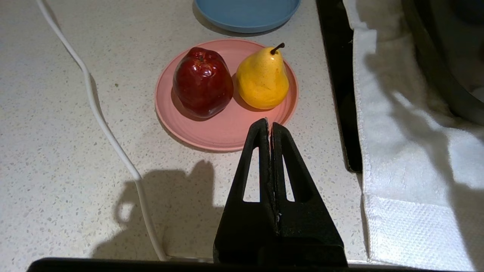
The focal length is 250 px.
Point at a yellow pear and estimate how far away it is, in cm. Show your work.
Position in the image: (262, 82)
Edges: (259, 50), (265, 108)
Size in pixels = √((265 − 259)² + (108 − 50)²) = 58 px
Physical size ≈ 7.1 cm
Depth = focal length × physical size ÷ size in pixels = 250 × 7.1 ÷ 58 = 30.6 cm
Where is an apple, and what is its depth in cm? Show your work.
Position in the image: (202, 78)
Edges: (186, 54), (220, 111)
Size in pixels = √((220 − 186)² + (111 − 54)²) = 66 px
Physical size ≈ 7.5 cm
Depth = focal length × physical size ÷ size in pixels = 250 × 7.5 ÷ 66 = 28.4 cm
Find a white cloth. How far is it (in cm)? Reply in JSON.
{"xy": [422, 146], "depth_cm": 30.9}
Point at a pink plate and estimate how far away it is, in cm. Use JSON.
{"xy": [217, 133], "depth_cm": 31.6}
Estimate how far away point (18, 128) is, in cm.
31.9
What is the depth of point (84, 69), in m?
0.37
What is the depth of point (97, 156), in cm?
30.1
